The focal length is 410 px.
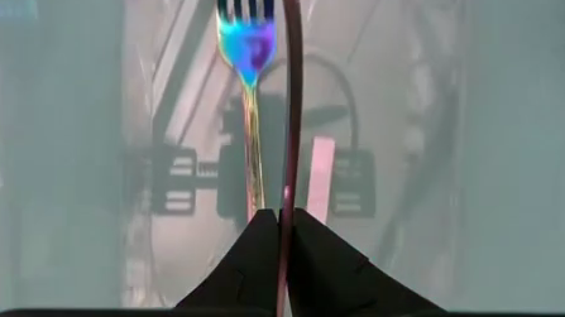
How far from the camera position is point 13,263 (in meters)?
0.184

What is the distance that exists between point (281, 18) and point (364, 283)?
0.145 metres

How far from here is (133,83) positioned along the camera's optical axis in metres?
0.182

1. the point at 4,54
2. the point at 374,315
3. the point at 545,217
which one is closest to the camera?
the point at 374,315

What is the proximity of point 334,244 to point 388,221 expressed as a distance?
4.73 inches

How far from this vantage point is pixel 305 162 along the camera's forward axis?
7.53 inches

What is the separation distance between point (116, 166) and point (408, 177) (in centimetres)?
13.6

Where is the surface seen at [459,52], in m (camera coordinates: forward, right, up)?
(0.192, 0.079, 0.048)

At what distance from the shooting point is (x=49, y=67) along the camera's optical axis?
178mm

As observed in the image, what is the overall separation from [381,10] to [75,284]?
19.2 centimetres

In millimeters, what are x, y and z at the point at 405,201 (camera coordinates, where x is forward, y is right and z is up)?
(197, 56, -20)

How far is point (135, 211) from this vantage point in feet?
0.614

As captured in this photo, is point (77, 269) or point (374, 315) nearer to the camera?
point (374, 315)

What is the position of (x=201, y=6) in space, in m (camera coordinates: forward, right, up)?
(0.181, -0.037, 0.068)

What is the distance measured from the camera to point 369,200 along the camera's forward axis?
0.641 ft

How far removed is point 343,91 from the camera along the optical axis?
19.0cm

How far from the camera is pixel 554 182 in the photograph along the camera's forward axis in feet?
0.659

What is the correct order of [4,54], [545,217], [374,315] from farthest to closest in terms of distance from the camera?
[545,217] → [4,54] → [374,315]

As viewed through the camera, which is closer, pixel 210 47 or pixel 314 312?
pixel 314 312

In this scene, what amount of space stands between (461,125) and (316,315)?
5.90 inches

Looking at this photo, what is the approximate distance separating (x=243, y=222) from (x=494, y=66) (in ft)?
0.442

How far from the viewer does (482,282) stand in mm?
203

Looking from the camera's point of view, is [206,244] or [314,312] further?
[206,244]
